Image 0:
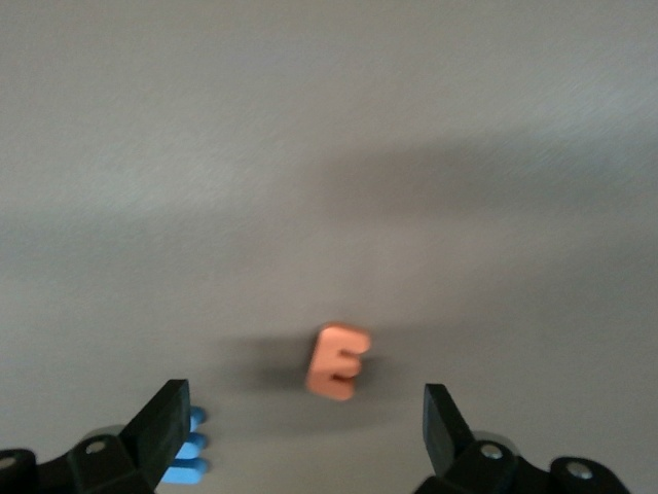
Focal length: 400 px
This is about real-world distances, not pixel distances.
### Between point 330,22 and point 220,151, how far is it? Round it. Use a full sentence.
Point 220,151 and point 330,22 are 0.07 m apart.

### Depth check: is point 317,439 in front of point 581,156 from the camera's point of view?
No

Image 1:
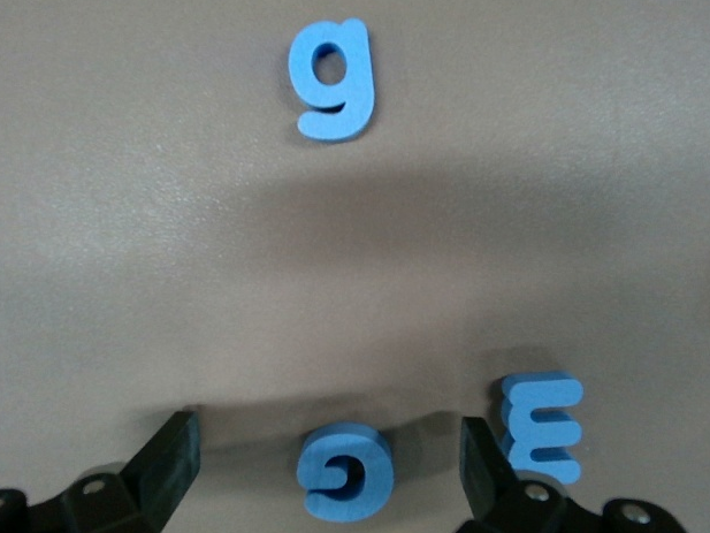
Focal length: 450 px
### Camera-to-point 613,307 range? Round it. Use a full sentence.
Along the camera's viewing axis, point 613,307 is 0.15 m out.

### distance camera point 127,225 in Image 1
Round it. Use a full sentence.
Measured from the camera, point 127,225 in Image 1 is 0.14 m away.

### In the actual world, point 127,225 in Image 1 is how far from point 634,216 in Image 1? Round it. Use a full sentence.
Measured in 3D, the distance from point 127,225 in Image 1 to point 634,216 in Image 1 is 0.16 m.

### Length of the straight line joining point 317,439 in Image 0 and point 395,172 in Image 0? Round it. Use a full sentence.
The distance from point 317,439 in Image 0 to point 395,172 in Image 0 is 0.13 m.

